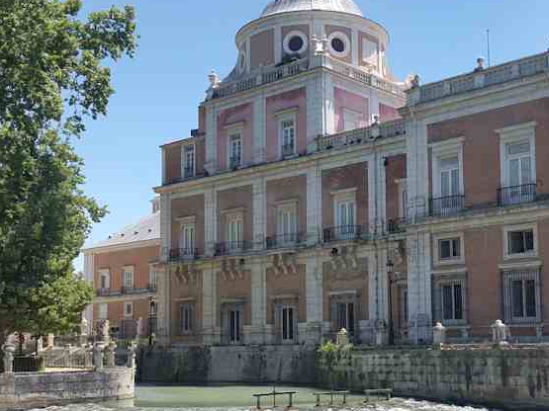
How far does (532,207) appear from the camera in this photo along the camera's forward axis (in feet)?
99.3

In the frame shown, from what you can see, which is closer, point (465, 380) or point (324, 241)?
point (465, 380)

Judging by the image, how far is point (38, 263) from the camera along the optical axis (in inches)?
1201

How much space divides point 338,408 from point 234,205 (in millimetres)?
22129

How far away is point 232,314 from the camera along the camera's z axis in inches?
1826

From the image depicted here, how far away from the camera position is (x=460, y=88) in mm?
33739

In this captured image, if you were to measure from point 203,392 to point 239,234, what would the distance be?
40.6ft

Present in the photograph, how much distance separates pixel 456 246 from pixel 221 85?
20481 mm

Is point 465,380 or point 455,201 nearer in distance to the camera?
point 465,380

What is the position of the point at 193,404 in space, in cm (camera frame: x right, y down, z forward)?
(-264, 650, 2996)

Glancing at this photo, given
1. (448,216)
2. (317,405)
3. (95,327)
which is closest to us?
(317,405)

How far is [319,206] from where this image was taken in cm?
4273

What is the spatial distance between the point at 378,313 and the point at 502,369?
41.1ft

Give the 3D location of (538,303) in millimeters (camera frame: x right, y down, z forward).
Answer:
(8825, 3291, 30079)

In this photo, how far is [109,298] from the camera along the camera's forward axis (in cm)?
6336

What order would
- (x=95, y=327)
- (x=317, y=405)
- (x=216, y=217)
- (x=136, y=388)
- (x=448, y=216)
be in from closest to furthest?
(x=317, y=405) < (x=448, y=216) < (x=136, y=388) < (x=216, y=217) < (x=95, y=327)

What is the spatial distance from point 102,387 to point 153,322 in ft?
85.9

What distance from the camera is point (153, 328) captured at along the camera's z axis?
190ft

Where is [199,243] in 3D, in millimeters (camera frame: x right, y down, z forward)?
(-3963, 2016, 48697)

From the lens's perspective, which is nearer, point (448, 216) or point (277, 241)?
point (448, 216)

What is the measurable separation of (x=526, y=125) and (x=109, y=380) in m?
17.1

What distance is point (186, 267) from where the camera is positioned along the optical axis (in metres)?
48.8

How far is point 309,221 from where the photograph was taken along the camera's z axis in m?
43.0
